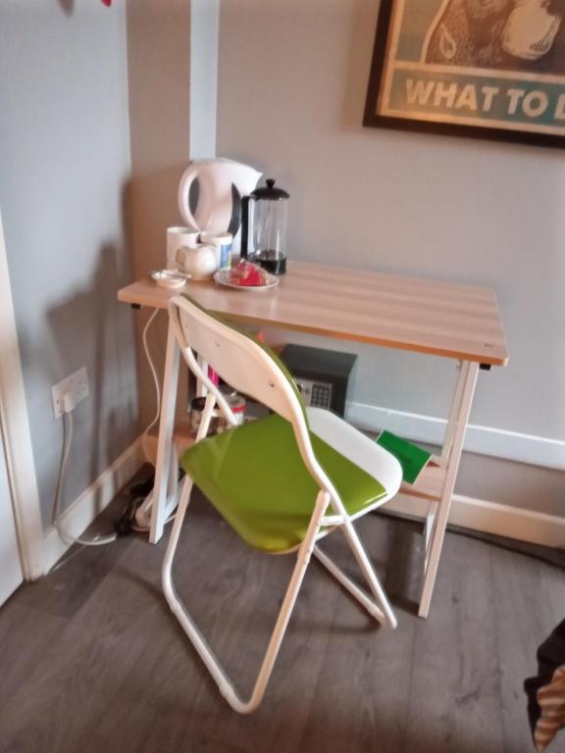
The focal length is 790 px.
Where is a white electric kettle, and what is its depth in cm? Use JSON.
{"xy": [216, 193], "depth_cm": 177.2}
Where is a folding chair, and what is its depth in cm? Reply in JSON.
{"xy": [275, 476], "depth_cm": 151.5}
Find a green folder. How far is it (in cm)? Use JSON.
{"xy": [405, 455], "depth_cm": 174.9}
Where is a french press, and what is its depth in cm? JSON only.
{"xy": [266, 227], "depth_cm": 193.1}
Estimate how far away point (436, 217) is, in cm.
183.7
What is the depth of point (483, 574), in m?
1.898
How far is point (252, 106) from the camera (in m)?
1.854
